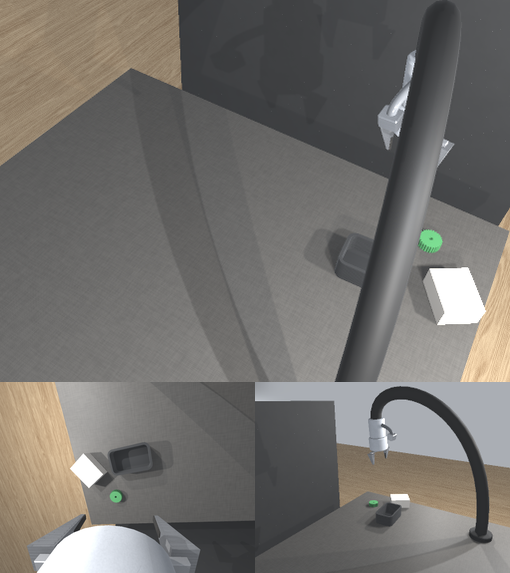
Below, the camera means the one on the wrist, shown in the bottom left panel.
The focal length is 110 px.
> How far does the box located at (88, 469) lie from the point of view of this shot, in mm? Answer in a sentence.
From where the picture was taken, the box located at (88, 469) is about 367 mm away.
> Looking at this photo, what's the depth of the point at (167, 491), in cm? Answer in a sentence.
From the viewpoint of this photo, the point at (167, 491) is 39.1 cm away.
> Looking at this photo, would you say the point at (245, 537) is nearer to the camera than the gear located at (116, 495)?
No
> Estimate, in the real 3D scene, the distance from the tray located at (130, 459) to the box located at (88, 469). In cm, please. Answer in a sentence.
The real-world distance between the tray located at (130, 459) and the box located at (88, 469) is approximately 14.9 cm.
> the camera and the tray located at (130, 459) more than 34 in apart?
No
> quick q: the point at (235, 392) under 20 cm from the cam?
No
